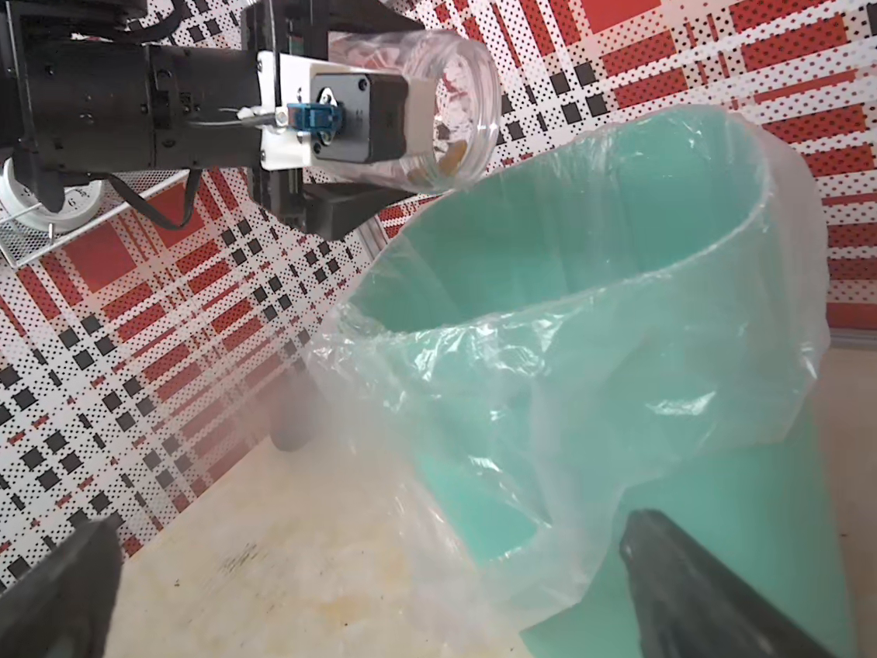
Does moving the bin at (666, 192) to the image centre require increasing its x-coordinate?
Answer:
No.
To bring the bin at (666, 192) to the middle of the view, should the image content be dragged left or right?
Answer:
Left.
